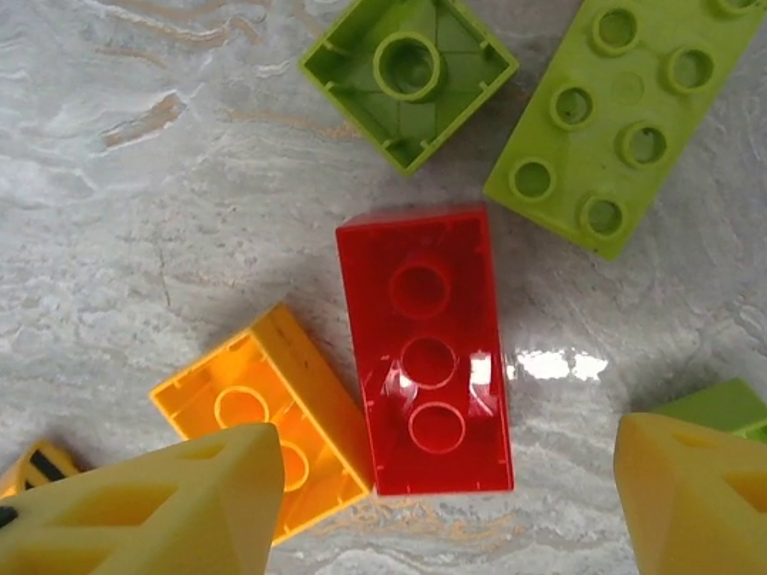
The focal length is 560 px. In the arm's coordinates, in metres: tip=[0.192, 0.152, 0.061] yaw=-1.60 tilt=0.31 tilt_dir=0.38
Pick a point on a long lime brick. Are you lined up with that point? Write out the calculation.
Long lime brick: at (635, 77)
Going straight down, the gripper lands at: (463, 375)
Gap right in the picture ≈ 0.034 m
Gap up in the picture ≈ 0.062 m
Picture right, in the arm's axes = (cos(yaw), sin(yaw)) = (cos(-1.60), sin(-1.60)) = (-0.029, -1.000)
Picture up, in the arm's axes = (-sin(yaw), cos(yaw)) = (1.000, -0.029)
Move = gap right × picture right + gap up × picture up = 0.034 × (-0.029, -1.000) + 0.062 × (1.000, -0.029) = (0.061, -0.036) m
Goal = tip + move = (0.192, 0.152) + (0.061, -0.036) = (0.253, 0.116) m
Distance to move = √(0.061² + (-0.036)²) = 0.071 m
Lined up (within 0.02 m)? 0.071 ≥ 0.02, so no
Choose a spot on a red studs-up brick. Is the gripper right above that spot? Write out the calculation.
Red studs-up brick: at (426, 347)
Going straight down, the gripper lands at: (463, 375)
Gap right in the picture ≈ -0.008 m
Gap up in the picture ≈ 0.006 m
Picture right, in the arm's axes = (cos(yaw), sin(yaw)) = (cos(-1.60), sin(-1.60)) = (-0.029, -1.000)
Picture up, in the arm's axes = (-sin(yaw), cos(yaw)) = (1.000, -0.029)
Move = gap right × picture right + gap up × picture up = -0.008 × (-0.029, -1.000) + 0.006 × (1.000, -0.029) = (0.006, 0.008) m
Goal = tip + move = (0.192, 0.152) + (0.006, 0.008) = (0.198, 0.160) m
Distance to move = √(0.006² + 0.008²) = 0.010 m
Lined up (within 0.02 m)? 0.010 < 0.02, so yes
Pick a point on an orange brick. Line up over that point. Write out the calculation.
Orange brick: at (269, 404)
Going straight down, the gripper lands at: (463, 375)
Gap right in the picture ≈ -0.045 m
Gap up in the picture ≈ -0.008 m
Picture right, in the arm's axes = (cos(yaw), sin(yaw)) = (cos(-1.60), sin(-1.60)) = (-0.029, -1.000)
Picture up, in the arm's axes = (-sin(yaw), cos(yaw)) = (1.000, -0.029)
Move = gap right × picture right + gap up × picture up = -0.045 × (-0.029, -1.000) + (-0.008) × (1.000, -0.029) = (-0.007, 0.045) m
Goal = tip + move = (0.192, 0.152) + (-0.007, 0.045) = (0.185, 0.197) m
Distance to move = √((-0.007)² + 0.045²) = 0.046 m
Already lined up (within 0.02 m)? 0.046 ≥ 0.02, so no
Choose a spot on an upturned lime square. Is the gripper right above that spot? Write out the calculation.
Upturned lime square: at (407, 59)
Going straight down, the gripper lands at: (463, 375)
Gap right in the picture ≈ -0.011 m
Gap up in the picture ≈ 0.068 m
Picture right, in the arm's axes = (cos(yaw), sin(yaw)) = (cos(-1.60), sin(-1.60)) = (-0.029, -1.000)
Picture up, in the arm's axes = (-sin(yaw), cos(yaw)) = (1.000, -0.029)
Move = gap right × picture right + gap up × picture up = -0.011 × (-0.029, -1.000) + 0.068 × (1.000, -0.029) = (0.068, 0.009) m
Goal = tip + move = (0.192, 0.152) + (0.068, 0.009) = (0.260, 0.161) m
Distance to move = √(0.068² + 0.009²) = 0.069 m
Lined up (within 0.02 m)? 0.069 ≥ 0.02, so no
